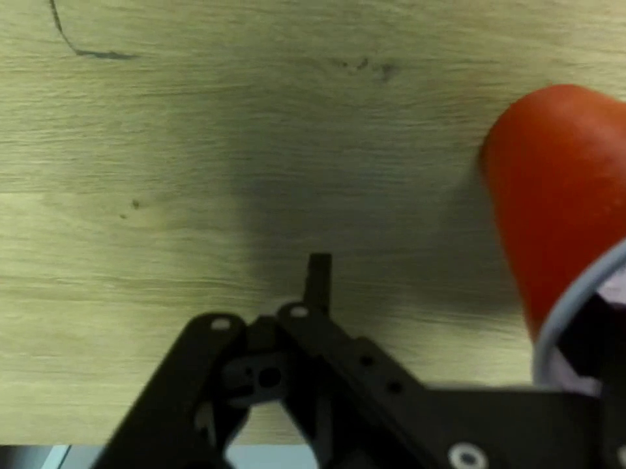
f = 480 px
Q: quick q: the surface at <620, 56> under 90 millimeters from the cam?
A: Yes B: No
A: B
Q: Please tell me the depth of the surface at <538, 281> as seen from the camera.
A: 255 millimeters B: 121 millimeters
A: B
Q: Give me the difference in range between the surface at <182, 234> and the surface at <191, 432>, the first being farther.
A: 109 millimeters B: 169 millimeters
A: B
Q: Give me the range from the camera to the surface at <229, 157>.
A: 228 millimeters B: 145 millimeters
A: A
Q: what depth is the surface at <445, 288> at
A: 262 millimeters B: 431 millimeters
A: A
